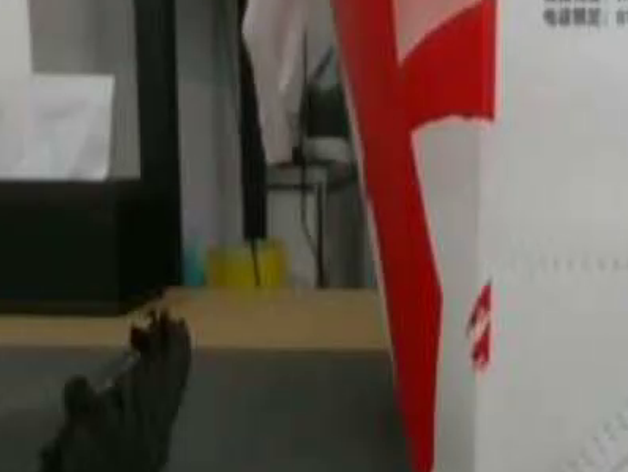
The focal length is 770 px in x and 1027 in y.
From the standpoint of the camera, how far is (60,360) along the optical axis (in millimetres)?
619

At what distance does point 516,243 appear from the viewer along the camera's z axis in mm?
250

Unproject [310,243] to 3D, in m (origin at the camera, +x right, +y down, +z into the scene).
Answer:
(-0.001, 0.021, 2.006)

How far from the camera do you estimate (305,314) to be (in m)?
0.74

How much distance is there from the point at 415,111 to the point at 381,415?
0.23 meters

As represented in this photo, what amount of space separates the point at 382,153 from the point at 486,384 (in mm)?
83

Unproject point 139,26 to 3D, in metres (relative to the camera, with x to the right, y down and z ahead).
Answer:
(-0.207, -0.189, 1.015)

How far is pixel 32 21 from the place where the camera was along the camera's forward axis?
916 millimetres

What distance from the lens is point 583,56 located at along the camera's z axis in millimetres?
245

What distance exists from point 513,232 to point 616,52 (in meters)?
0.06

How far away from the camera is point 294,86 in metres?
0.36

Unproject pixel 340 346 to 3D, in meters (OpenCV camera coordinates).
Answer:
(0.023, 0.070, 0.630)

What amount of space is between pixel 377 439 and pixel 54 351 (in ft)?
1.02

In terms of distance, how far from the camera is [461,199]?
260 mm

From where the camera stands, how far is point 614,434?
0.802 feet

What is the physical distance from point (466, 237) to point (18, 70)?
0.77m

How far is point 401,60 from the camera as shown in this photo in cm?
28.7
